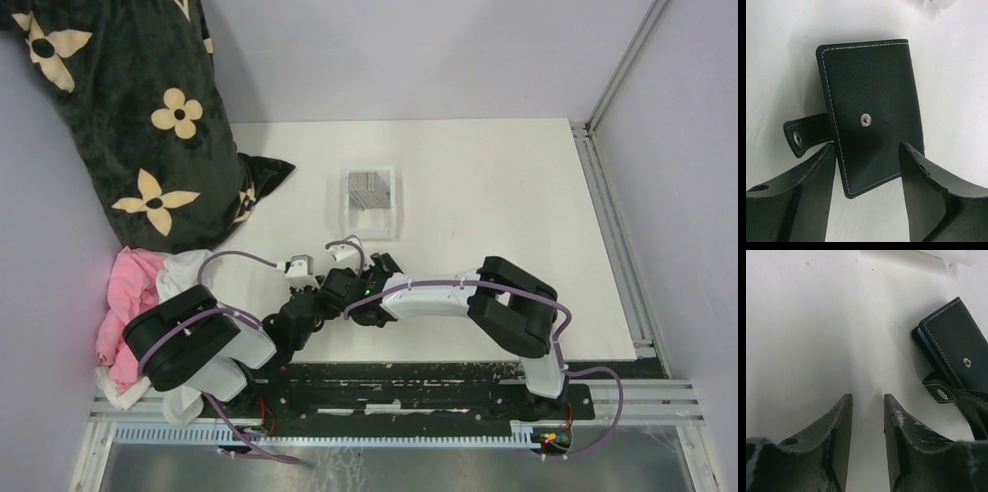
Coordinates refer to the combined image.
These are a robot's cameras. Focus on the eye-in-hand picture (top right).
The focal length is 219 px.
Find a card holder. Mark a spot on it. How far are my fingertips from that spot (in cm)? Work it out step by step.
Where the fingertips would meet: pixel (867, 146), depth ≈ 15.0 cm
Card holder: pixel (868, 91), depth ≈ 14.4 cm
Forward = object depth − fingertip depth = 14.4 − 15.0 = -0.6 cm
Right of the fingertips ≈ 0.1 cm
Down from the fingertips ≈ -3.7 cm
Distance = √(forward² + right² + down²) = √((-0.6)² + 0.1² + (-3.7)²) = 3.7 cm
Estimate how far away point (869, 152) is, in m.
0.148
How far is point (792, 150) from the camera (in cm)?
15.3
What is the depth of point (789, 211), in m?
0.062
